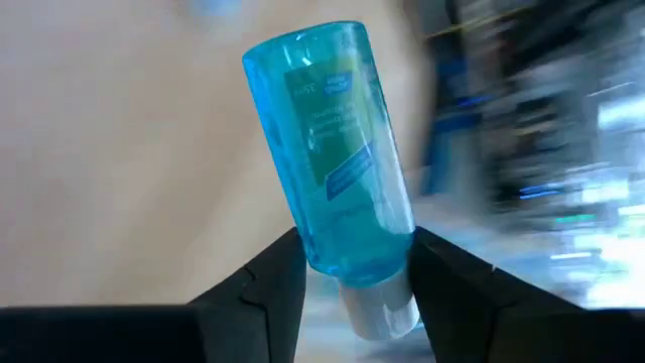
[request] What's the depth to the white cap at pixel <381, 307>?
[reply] That's 9.4cm.
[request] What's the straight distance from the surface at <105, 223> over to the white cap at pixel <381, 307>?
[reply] Just about 13.6cm.
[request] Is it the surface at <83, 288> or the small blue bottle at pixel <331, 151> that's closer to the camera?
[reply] Should be the small blue bottle at pixel <331, 151>.
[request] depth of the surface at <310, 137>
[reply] Somewhere near 8.2cm.
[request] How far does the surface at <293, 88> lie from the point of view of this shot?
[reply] Estimated at 8.0cm.
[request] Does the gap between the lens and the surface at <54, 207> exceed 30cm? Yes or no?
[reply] No
